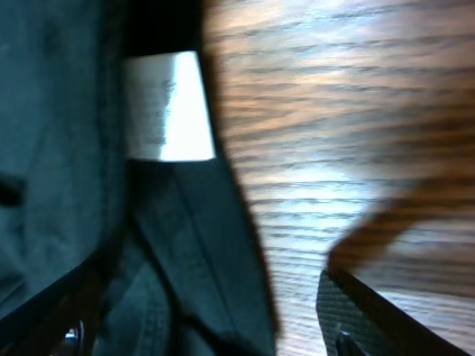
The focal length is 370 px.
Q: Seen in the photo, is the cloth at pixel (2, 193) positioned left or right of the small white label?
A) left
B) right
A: A
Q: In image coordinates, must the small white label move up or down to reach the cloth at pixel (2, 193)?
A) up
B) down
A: B
